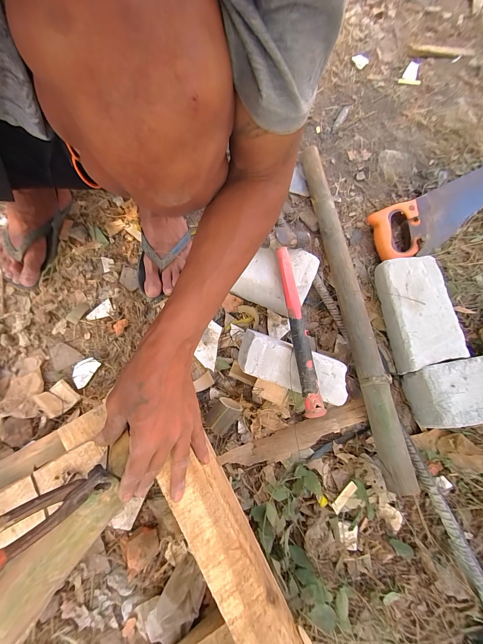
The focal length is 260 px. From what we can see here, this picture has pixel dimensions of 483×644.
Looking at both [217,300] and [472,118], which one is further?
[472,118]

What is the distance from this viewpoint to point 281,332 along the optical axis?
1.764 ft

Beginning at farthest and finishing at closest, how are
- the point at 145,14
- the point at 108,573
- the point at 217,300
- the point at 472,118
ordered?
the point at 472,118, the point at 108,573, the point at 217,300, the point at 145,14

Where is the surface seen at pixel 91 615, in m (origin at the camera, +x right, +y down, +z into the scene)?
(-0.236, 0.463, 0.410)

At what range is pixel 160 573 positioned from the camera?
1.398ft

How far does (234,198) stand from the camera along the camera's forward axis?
11.51 inches

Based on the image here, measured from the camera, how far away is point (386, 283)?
50.5 cm

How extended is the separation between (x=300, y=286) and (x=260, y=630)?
1.462 ft

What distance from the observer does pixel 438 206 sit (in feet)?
1.947

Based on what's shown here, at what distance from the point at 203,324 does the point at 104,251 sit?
411 millimetres

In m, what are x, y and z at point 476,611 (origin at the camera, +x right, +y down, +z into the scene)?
(0.360, 0.445, 0.400)

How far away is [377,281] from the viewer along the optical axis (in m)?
0.540

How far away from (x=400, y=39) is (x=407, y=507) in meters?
1.192

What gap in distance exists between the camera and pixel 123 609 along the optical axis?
414mm

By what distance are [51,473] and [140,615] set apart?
0.300 metres

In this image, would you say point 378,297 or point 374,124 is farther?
point 374,124

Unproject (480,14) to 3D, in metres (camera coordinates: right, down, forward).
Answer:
(0.713, -0.917, 0.775)

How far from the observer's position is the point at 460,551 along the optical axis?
1.348 feet

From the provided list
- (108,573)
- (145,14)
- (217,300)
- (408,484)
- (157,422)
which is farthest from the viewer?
(108,573)

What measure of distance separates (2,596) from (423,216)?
88.6 cm

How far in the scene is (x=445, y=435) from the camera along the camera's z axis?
0.460 m

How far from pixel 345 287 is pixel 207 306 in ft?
1.035
